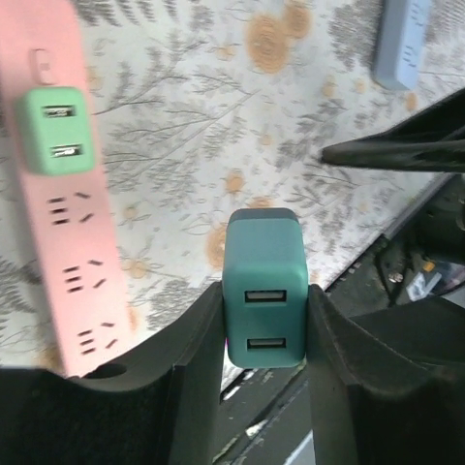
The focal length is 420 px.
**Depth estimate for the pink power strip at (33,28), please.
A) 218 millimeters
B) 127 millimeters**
A) 218 millimeters

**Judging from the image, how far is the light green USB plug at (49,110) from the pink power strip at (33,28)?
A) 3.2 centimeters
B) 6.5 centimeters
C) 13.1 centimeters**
B) 6.5 centimeters

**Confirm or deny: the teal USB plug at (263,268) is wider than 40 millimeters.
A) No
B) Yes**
A) No

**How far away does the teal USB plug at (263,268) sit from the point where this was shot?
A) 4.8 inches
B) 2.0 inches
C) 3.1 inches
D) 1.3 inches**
A) 4.8 inches

